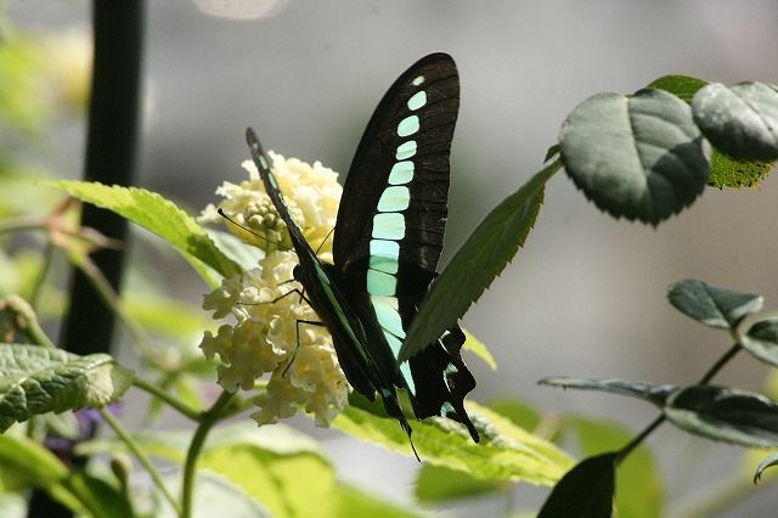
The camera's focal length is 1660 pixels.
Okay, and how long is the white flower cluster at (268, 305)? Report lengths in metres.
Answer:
Roughly 0.038 metres.
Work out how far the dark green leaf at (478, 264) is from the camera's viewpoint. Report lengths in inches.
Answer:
Maybe 8.0 inches.
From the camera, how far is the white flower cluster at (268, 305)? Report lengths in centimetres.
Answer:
Around 24.1 centimetres.
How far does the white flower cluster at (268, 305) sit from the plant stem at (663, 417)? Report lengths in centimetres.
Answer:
I get 6.2 centimetres.
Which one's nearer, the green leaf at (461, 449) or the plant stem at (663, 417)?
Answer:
The plant stem sits closer.
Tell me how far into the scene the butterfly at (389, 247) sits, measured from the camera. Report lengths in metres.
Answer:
Its depth is about 0.251 metres.
